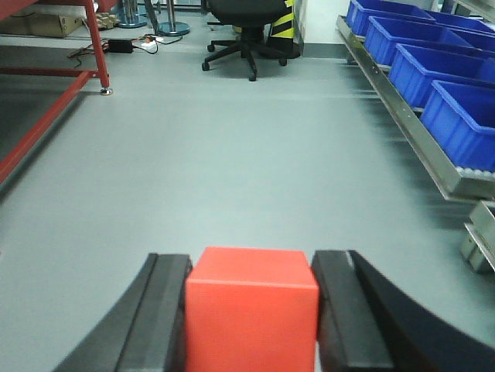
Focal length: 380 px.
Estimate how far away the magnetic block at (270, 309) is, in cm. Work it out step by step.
Actual size ≈ 3.4 cm
Edge pixels: (186, 309), (317, 309)
Size in pixels = 317 - 186 = 131 px
Depth = focal length · actual size / size in pixels = 380 · 3.4 / 131 = 9.9 cm
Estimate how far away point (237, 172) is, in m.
1.77
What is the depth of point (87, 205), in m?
1.58
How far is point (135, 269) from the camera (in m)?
1.33
